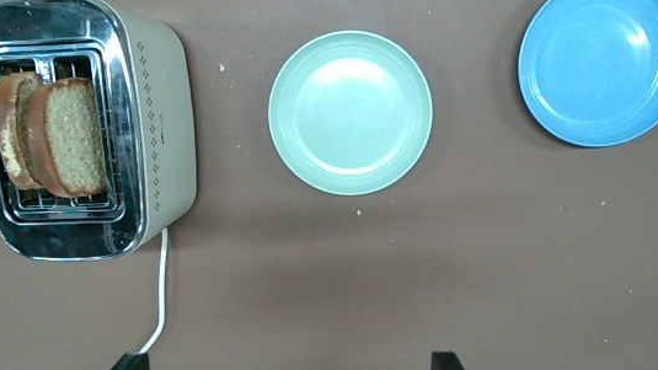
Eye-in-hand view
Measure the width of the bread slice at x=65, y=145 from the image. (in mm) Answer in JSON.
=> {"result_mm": 62}
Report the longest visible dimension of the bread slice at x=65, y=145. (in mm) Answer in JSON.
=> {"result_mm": 101}
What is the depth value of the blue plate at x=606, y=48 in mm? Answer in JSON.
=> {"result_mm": 561}
